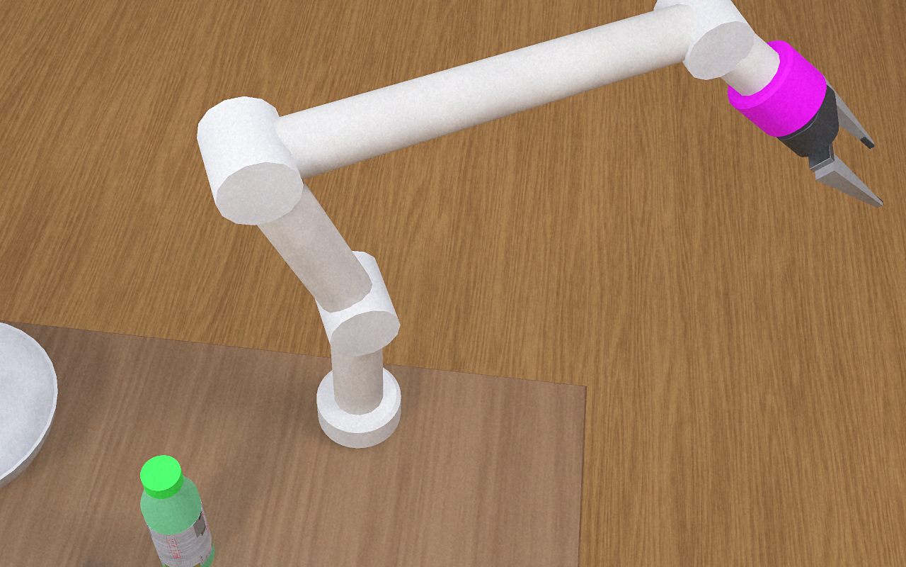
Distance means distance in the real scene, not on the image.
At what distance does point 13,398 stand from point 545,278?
50.71 inches

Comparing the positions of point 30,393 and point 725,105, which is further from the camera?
point 725,105

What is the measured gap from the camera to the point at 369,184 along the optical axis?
2.320 meters

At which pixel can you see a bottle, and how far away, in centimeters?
(175,515), 87.1 centimeters

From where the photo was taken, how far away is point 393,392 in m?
1.035

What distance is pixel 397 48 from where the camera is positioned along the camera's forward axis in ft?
8.469

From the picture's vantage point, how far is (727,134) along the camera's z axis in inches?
96.57

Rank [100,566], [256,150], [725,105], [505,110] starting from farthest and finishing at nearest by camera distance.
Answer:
[725,105] > [100,566] > [505,110] > [256,150]

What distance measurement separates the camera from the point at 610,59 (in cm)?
85.6

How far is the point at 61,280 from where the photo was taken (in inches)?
84.15

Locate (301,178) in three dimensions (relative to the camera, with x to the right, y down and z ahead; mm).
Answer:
(-100, -69, 751)

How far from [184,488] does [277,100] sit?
1691 mm

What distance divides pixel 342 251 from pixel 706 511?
1230 millimetres

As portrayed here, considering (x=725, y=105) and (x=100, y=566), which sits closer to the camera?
(x=100, y=566)

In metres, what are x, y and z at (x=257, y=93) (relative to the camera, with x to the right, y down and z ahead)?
(-0.425, -0.412, 2.471)

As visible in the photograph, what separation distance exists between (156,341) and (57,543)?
218 mm

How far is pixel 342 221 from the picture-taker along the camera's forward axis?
225.5cm

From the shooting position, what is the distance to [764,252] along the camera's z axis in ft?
7.382
